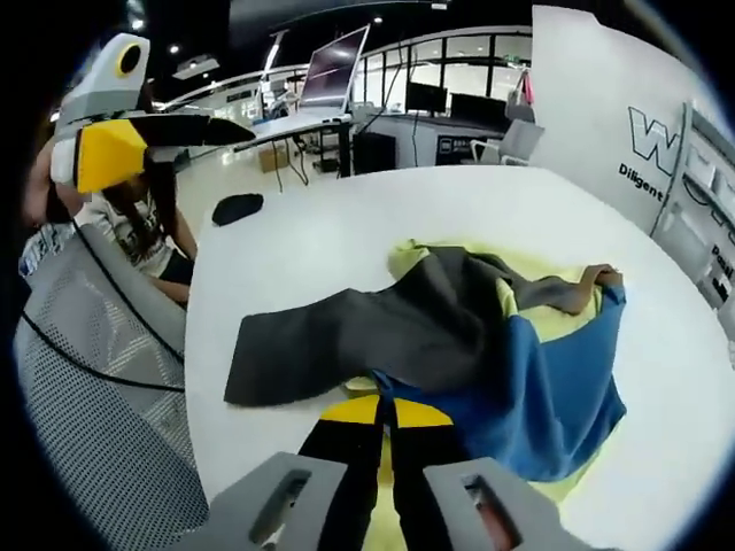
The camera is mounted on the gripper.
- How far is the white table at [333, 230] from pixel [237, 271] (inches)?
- ~5.3 in
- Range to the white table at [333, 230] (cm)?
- Around 31.1 cm.
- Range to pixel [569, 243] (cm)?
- Estimated at 31.5 cm.
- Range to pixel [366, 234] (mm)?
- Maybe 303 mm.
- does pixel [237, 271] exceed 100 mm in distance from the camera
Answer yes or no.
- Yes.
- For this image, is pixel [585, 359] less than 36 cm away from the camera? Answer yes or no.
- Yes.
